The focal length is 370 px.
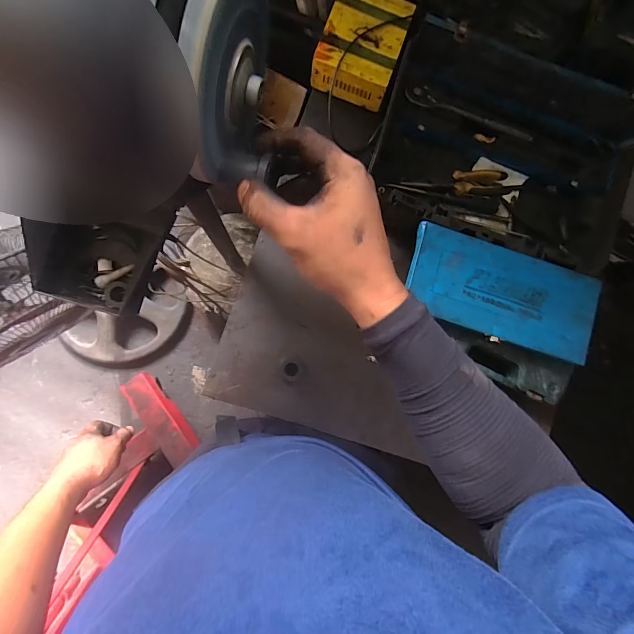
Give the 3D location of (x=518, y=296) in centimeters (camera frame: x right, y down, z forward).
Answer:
(33.6, -3.4, 60.2)

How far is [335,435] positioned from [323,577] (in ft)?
1.446

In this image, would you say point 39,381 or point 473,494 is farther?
point 39,381

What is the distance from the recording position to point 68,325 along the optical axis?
0.733 meters

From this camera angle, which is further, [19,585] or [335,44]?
[335,44]

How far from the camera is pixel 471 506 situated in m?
0.315

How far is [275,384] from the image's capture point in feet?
2.159

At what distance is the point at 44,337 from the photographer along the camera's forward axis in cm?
68.3

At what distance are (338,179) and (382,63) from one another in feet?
1.675

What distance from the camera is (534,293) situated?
60.9 cm

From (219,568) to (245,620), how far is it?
0.041 m

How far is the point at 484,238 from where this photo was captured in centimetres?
61.1

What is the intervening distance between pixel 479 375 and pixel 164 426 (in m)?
1.082

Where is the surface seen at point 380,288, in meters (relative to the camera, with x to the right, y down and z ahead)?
(0.048, -0.022, 0.278)

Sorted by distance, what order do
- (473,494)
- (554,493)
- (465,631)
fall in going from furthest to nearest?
(473,494)
(554,493)
(465,631)

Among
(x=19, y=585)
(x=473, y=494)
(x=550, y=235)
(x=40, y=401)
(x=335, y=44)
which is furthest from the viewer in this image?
(x=40, y=401)

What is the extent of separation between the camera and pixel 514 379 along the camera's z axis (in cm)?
63.1

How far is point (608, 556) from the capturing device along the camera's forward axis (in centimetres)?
22.0

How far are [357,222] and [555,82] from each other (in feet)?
2.093

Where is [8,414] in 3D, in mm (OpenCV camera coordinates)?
(-1044, 327, 1279)

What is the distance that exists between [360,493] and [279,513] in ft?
0.252

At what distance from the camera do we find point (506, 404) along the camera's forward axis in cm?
31.0

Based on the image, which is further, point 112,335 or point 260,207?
point 112,335
